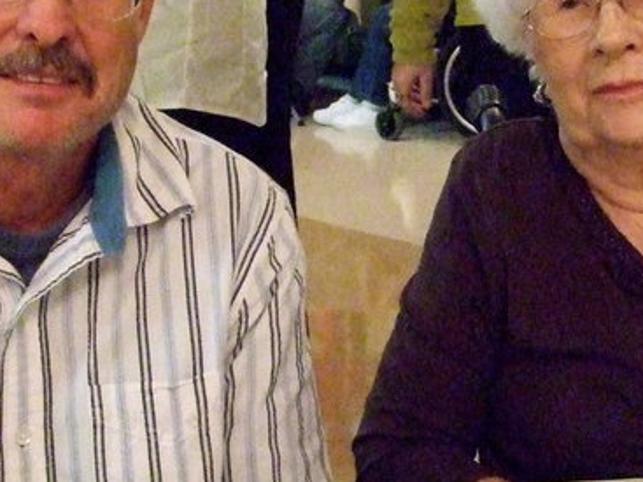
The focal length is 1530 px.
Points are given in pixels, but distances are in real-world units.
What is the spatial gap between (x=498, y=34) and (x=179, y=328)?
0.61m

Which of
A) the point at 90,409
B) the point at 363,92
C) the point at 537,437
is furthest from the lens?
the point at 363,92

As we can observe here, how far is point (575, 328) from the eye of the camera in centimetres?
155

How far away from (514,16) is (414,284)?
12.7 inches

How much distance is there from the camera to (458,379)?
1579mm

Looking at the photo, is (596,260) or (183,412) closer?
(183,412)

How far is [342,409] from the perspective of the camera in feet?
10.8

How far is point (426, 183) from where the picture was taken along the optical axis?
207 inches

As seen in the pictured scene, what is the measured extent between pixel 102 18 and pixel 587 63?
0.54 metres

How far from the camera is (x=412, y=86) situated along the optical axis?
8.71 feet

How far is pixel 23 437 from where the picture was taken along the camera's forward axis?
1.31m

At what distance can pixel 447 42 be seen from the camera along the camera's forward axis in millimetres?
5857

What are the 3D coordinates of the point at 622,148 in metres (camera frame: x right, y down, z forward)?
(0.32, -0.10, 1.61)

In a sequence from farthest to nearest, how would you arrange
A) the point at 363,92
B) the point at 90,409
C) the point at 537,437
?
the point at 363,92, the point at 537,437, the point at 90,409

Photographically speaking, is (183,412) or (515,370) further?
(515,370)

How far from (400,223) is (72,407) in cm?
340

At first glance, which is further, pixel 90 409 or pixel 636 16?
pixel 636 16

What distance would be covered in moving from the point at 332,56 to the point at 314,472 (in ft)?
17.7

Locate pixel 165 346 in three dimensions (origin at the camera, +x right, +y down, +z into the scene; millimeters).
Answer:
(-137, 93, 1346)

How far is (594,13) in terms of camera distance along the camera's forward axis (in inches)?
63.2

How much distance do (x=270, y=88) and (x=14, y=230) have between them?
1619mm

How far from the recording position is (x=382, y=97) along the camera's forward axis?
6321 mm

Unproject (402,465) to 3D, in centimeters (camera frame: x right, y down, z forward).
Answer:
(8, 23, 156)
